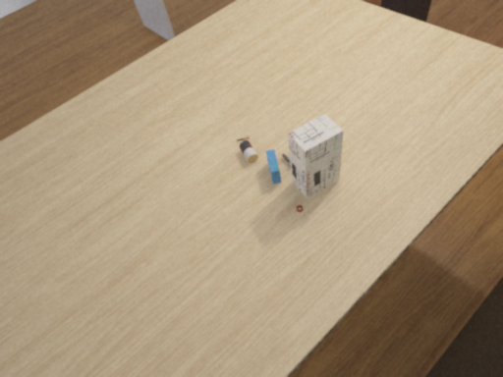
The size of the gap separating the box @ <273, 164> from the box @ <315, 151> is 3 centimeters.
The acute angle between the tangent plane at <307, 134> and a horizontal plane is 0 degrees.
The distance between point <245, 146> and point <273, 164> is 12 centimeters.
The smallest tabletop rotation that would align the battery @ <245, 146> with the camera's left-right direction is 66 degrees.
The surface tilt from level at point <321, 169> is 90 degrees.
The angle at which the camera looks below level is 53 degrees.
